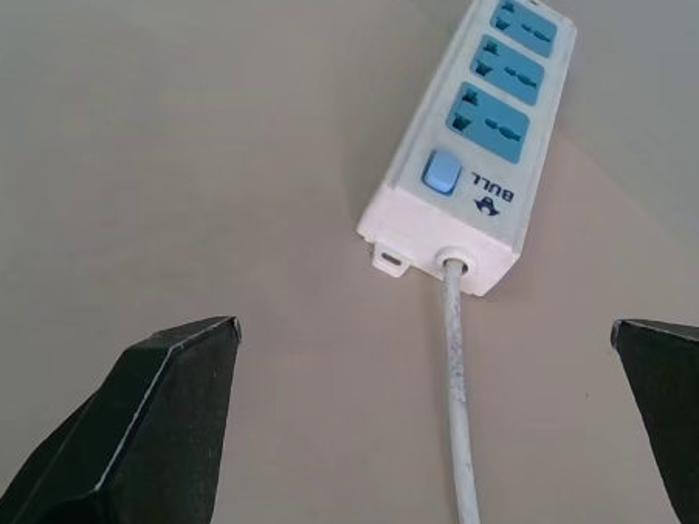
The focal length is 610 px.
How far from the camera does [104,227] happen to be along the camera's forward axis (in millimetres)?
217

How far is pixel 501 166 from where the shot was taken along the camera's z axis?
24.6cm

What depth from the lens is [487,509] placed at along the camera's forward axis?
0.209m

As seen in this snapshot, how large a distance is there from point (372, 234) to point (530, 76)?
0.391ft

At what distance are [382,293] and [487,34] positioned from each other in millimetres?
141

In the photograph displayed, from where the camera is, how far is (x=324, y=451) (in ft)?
0.662

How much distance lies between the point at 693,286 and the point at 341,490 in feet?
0.770

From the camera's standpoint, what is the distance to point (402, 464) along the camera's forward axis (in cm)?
20.9

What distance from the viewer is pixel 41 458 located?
0.063 m

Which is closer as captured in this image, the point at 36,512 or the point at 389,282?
the point at 36,512

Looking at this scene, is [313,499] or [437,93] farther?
[437,93]

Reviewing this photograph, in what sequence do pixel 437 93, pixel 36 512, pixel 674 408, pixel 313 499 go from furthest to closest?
pixel 437 93 → pixel 313 499 → pixel 674 408 → pixel 36 512

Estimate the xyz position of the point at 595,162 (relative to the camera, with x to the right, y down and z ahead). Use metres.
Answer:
(0.142, -0.058, 0.347)

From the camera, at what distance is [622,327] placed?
98 mm

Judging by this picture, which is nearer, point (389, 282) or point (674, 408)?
point (674, 408)

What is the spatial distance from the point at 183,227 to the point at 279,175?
50 millimetres

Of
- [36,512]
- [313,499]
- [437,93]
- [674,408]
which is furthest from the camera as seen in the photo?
[437,93]

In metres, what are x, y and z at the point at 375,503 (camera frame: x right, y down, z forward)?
(0.009, 0.079, 0.199)

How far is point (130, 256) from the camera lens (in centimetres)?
21.5

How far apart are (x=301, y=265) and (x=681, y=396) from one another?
172 mm

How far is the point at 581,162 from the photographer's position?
1.123 feet

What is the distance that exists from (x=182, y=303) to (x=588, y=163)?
9.60 inches

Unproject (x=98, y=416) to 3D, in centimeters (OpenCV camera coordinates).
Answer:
(-2.7, 1.7, 6.6)
